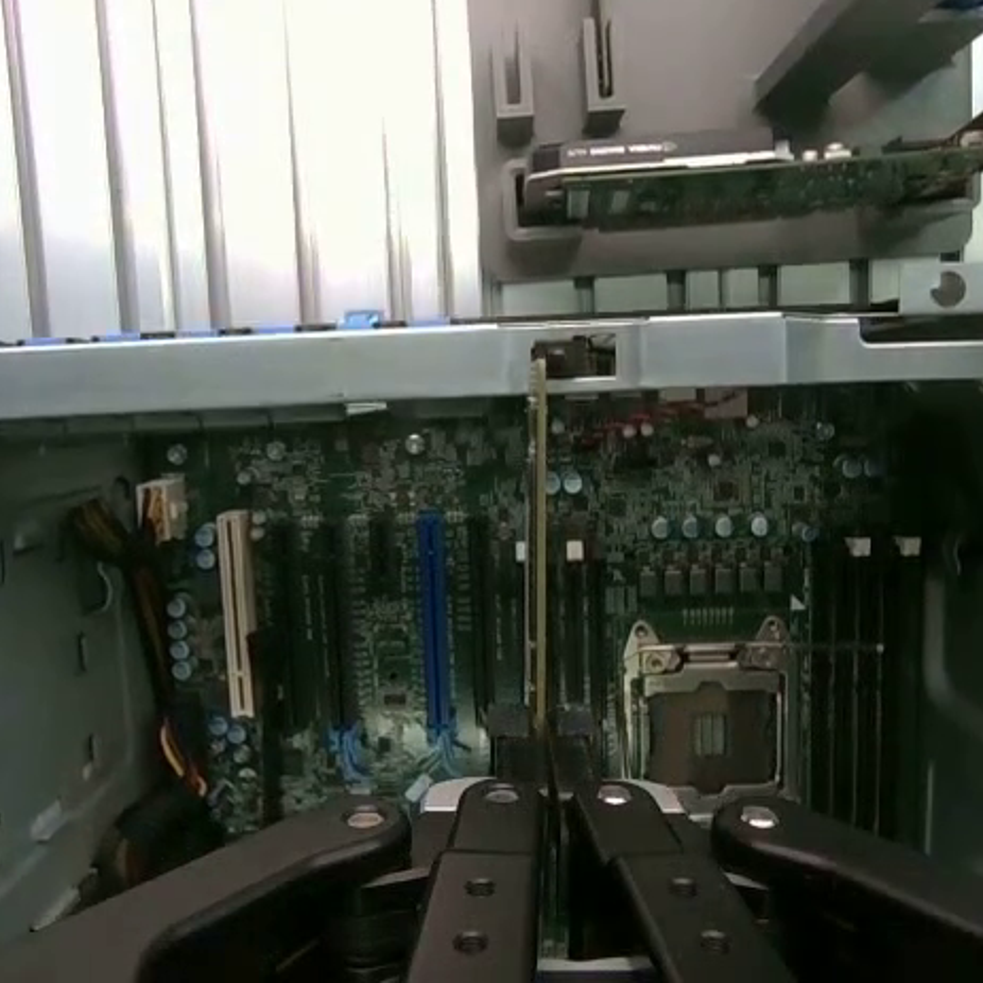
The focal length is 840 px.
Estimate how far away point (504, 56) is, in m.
0.333
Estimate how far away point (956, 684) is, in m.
0.340
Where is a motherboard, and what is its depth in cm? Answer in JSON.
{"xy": [349, 559], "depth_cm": 35.7}
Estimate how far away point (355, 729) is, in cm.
36.1
